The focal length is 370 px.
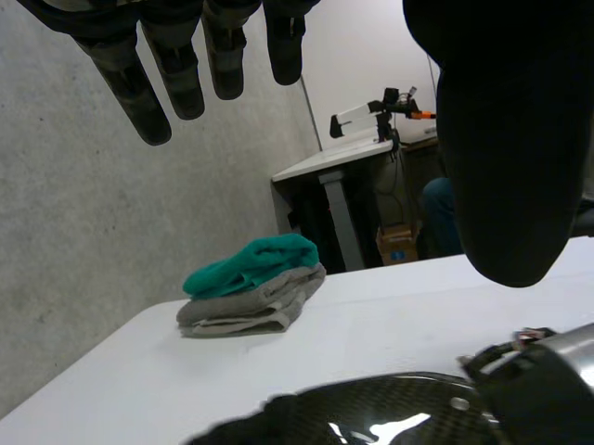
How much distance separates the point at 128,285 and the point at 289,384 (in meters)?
0.568

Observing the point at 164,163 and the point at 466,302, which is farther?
the point at 164,163

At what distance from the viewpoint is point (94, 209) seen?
0.800 metres

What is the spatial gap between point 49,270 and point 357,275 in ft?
1.910

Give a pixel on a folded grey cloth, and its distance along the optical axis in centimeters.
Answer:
[251,310], 58.2 centimeters

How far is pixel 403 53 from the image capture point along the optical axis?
2279 mm

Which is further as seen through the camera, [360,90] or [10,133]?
[360,90]

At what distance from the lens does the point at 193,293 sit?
0.670 m

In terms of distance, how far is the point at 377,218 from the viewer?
2.179m

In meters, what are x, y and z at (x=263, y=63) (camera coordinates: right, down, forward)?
(-0.191, -0.890, 1.989)

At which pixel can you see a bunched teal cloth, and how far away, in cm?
(255, 264), 57.6 cm

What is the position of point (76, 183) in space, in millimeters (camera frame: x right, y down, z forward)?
(-472, -91, 772)

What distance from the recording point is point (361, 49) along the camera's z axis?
236.6 cm

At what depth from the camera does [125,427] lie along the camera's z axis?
44.7cm

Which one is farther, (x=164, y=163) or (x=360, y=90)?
(x=360, y=90)

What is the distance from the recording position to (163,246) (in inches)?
38.79

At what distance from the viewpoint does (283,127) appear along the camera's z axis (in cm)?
208.7

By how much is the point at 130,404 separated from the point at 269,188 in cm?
131.7

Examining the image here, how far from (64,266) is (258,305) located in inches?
16.66
